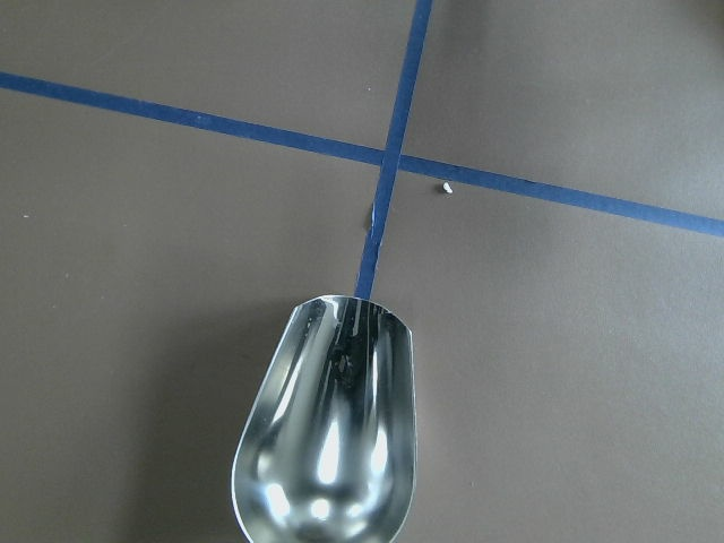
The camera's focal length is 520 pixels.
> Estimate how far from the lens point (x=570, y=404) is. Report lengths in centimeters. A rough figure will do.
Measured from the camera, point (x=570, y=404) is 32 centimeters away.
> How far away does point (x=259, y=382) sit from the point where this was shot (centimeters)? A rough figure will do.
From where the picture was taken, point (x=259, y=382) is about 32 centimeters away.
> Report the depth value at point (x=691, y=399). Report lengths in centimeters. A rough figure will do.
Seen from the camera, point (x=691, y=399) lies at a depth of 32 centimeters.
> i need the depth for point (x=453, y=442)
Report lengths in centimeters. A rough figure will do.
From where the picture was taken, point (x=453, y=442) is about 32 centimeters away.
